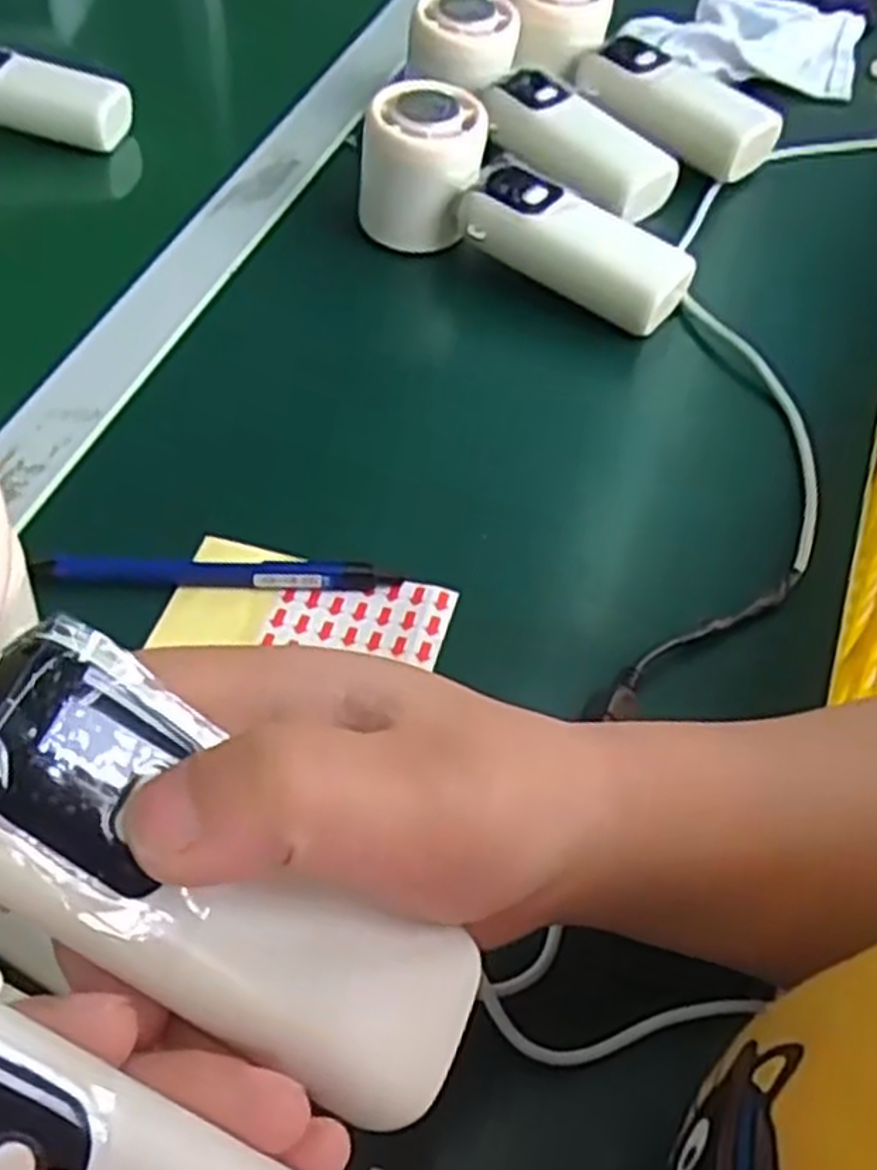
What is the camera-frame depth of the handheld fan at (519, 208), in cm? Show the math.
Edge pixels: (362, 151), (695, 270)
True span parallel to the image plane ≈ 16.1 cm
Span in the image = √((695 − 362)² + (270 − 151)²) = 354 px
Focal length ≈ 970 px
Depth = focal length × true span / span in the image = 970 × 16.1 / 354 = 44.1 cm
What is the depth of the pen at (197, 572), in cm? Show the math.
Edge pixels: (33, 572), (401, 577)
True span parallel to the image plane ≈ 13.6 cm
Span in the image = √((401 − 33)² + (577 − 572)²) = 368 px
Depth = focal length × true span / span in the image = 970 × 13.6 / 368 = 35.8 cm
